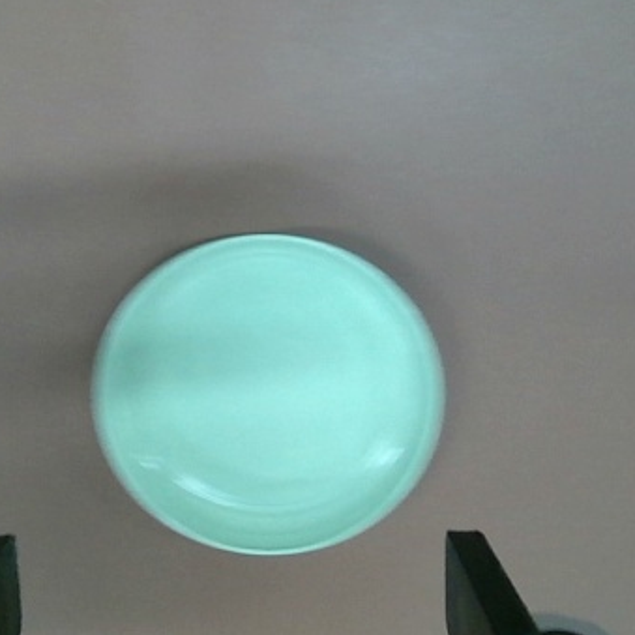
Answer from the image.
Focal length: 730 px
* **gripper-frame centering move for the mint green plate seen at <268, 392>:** 0.7 centimeters right, 3.9 centimeters down
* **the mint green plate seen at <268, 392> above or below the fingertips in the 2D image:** above
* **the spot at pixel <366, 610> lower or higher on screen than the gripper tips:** lower
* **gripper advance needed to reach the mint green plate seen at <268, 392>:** 27.2 centimeters
